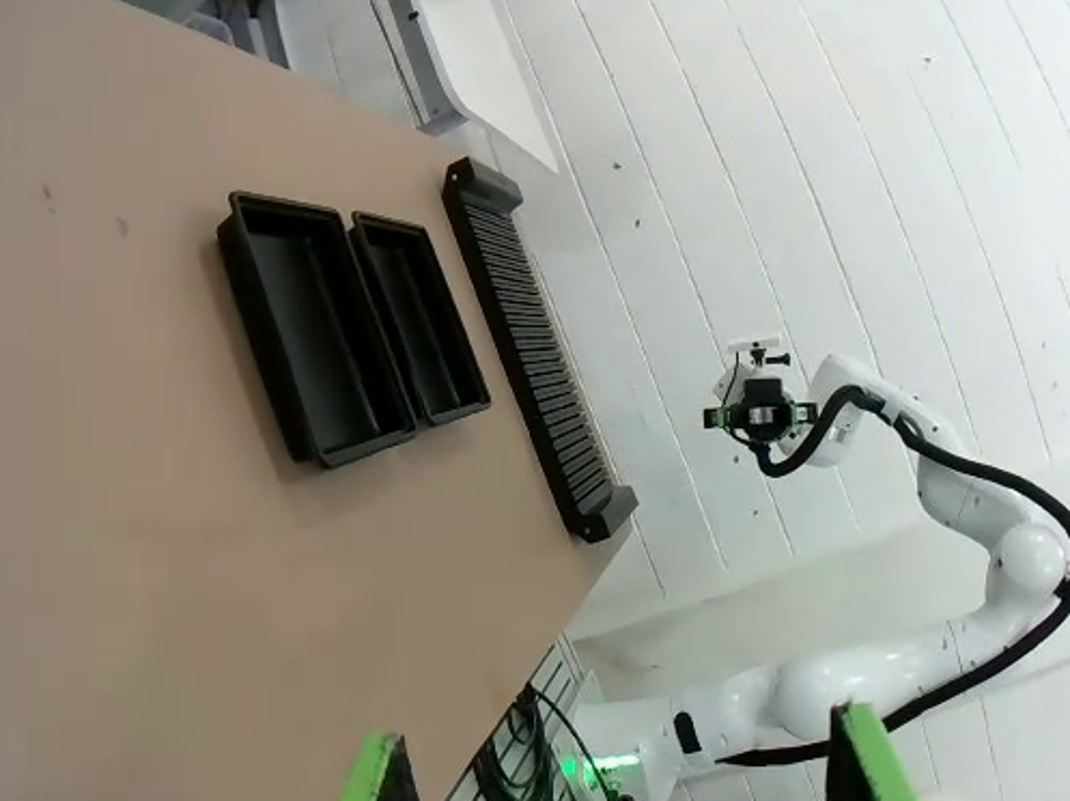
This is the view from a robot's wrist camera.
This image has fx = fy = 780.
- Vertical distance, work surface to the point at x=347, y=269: 2.7cm
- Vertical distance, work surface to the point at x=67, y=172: 0.0cm
